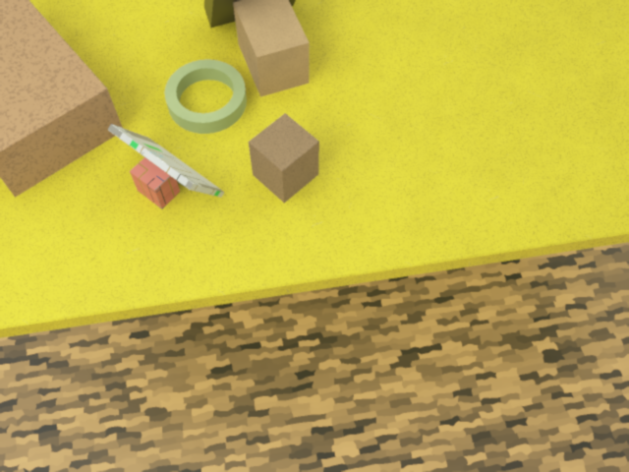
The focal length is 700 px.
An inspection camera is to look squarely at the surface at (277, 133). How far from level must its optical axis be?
90 deg
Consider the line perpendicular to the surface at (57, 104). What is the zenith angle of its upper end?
0 deg
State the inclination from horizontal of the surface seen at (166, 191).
90 deg
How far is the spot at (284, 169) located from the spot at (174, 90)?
22 cm
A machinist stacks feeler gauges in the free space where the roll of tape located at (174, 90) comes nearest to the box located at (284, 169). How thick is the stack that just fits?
8 cm
